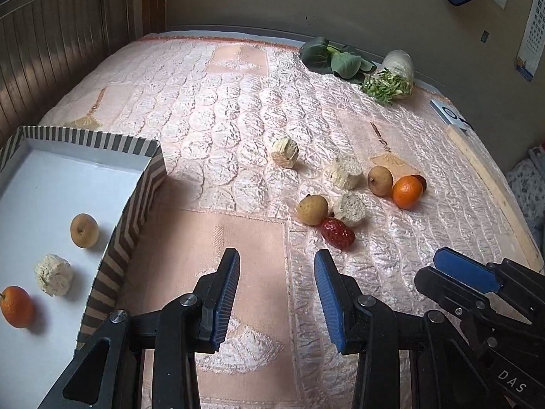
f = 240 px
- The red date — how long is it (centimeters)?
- 2.8 centimetres
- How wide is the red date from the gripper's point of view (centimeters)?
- 1.9 centimetres
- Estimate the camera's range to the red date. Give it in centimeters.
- 17.0 centimetres
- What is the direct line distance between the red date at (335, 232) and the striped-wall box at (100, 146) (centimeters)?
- 21.1 centimetres
